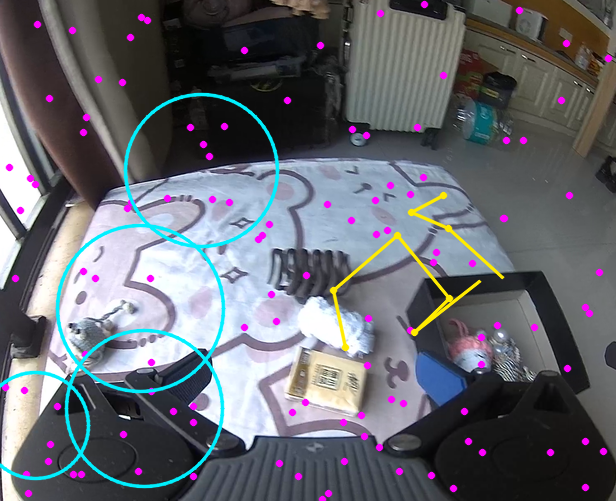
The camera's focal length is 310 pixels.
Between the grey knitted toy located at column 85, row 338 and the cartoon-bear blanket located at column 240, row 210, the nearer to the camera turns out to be the grey knitted toy.
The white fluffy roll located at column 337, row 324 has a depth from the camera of 31 centimeters.
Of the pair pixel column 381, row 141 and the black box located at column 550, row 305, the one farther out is pixel column 381, row 141.
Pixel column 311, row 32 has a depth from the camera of 106 centimeters.
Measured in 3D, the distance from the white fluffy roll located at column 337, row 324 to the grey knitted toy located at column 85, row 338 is 30 centimeters.
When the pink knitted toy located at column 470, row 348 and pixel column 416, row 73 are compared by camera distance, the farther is pixel column 416, row 73.
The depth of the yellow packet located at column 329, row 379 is 28 centimeters.
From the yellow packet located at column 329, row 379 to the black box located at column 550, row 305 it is 31 centimeters.
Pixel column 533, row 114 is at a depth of 139 centimeters.
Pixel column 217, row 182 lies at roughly 53 centimeters from the camera.
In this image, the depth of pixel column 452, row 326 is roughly 35 centimeters.
